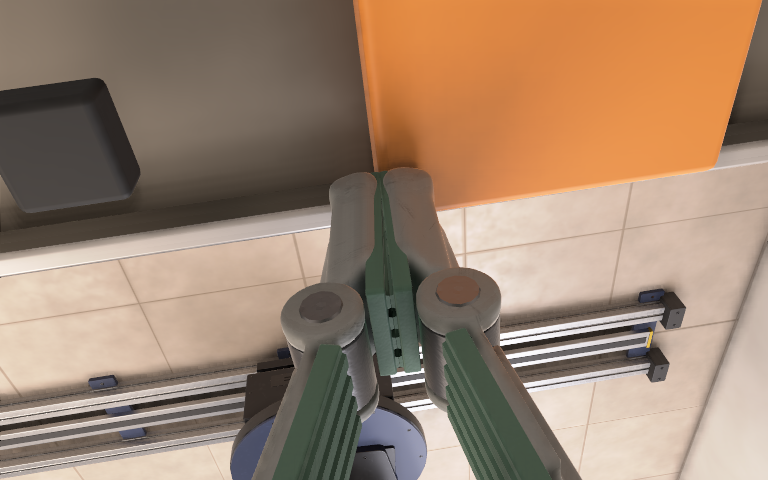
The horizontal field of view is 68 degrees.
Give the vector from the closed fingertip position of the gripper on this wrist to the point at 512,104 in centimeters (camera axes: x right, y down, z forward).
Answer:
(2.9, -3.2, -0.2)

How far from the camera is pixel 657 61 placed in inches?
5.20

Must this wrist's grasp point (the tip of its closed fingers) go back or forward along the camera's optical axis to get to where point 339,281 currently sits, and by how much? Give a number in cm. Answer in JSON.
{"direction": "back", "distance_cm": 2.8}

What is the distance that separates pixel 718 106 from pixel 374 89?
3.35 inches

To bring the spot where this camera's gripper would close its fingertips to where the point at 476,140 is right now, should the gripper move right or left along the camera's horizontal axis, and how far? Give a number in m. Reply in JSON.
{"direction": "right", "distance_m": 0.021}

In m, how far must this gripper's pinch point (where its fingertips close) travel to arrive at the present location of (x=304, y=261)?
1.112

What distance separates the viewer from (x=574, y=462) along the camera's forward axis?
1.829 meters

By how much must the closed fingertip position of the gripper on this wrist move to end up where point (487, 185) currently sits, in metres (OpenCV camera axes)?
(0.026, -0.015, 0.010)

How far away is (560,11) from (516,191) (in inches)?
1.76

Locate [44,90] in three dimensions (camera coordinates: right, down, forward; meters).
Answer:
(-0.067, -0.030, 0.114)

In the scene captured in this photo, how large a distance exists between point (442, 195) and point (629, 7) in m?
0.059

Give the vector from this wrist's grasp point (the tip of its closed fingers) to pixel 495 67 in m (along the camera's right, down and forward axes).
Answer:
(0.024, -0.039, -0.008)

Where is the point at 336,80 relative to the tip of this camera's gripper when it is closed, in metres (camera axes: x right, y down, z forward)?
(-0.013, -0.043, 0.016)

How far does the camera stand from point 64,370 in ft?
4.386

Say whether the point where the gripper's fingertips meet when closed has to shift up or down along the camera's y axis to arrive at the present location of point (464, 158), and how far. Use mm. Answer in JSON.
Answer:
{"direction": "up", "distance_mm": 21}

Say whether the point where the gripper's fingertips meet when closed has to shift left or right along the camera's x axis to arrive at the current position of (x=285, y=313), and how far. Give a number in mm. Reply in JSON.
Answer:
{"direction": "left", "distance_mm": 18}

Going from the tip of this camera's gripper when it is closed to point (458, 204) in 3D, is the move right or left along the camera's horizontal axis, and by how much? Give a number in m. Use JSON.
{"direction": "right", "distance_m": 0.019}

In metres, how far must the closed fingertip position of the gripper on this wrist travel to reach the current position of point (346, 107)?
0.044

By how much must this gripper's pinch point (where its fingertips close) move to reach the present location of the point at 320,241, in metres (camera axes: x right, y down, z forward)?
(-0.134, 0.002, 1.072)

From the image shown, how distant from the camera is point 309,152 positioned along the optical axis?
16.4cm
